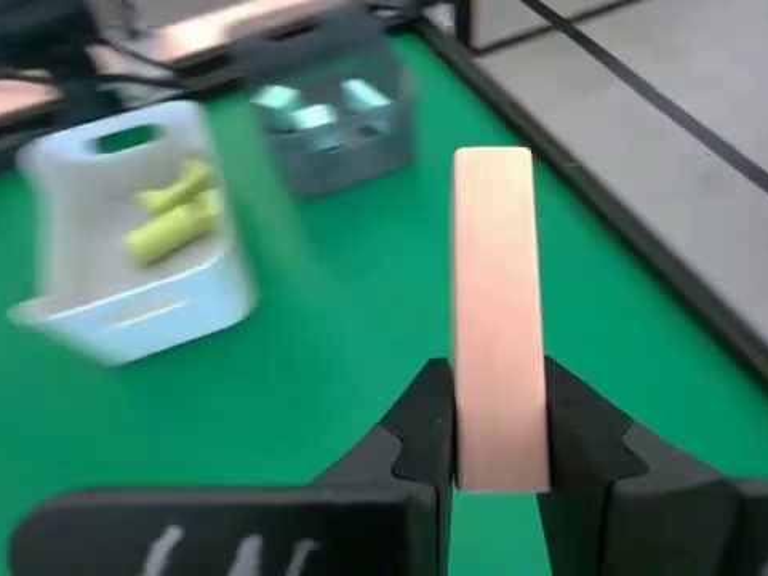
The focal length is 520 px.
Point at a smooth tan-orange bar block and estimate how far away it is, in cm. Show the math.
Location: (498, 309)
Edge pixels: (491, 148), (504, 492)
Size in pixels = √((504 - 491)² + (492 - 148)²) = 344 px
Physical size ≈ 6.2 cm
Depth = focal length × physical size / size in pixels = 520 × 6.2 / 344 = 9.4 cm
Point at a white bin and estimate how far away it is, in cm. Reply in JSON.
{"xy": [120, 309], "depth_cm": 34.0}
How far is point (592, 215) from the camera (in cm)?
44.8
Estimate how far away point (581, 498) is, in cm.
6.6
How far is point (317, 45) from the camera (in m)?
0.511
